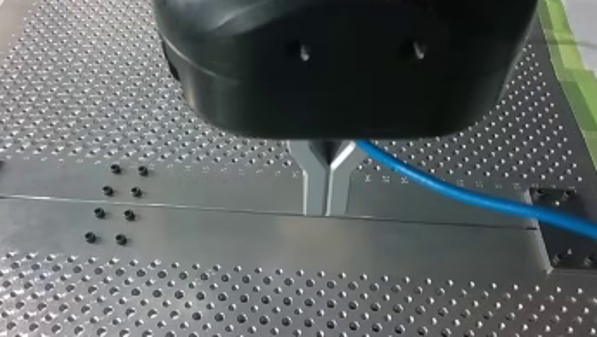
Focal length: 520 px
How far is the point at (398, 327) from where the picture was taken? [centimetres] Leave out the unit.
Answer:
46.5
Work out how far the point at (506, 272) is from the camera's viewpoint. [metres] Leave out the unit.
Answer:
0.504
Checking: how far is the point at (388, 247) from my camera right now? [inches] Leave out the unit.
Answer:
20.4
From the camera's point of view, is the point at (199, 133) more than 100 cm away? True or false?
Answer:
false
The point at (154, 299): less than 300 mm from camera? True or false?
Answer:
false
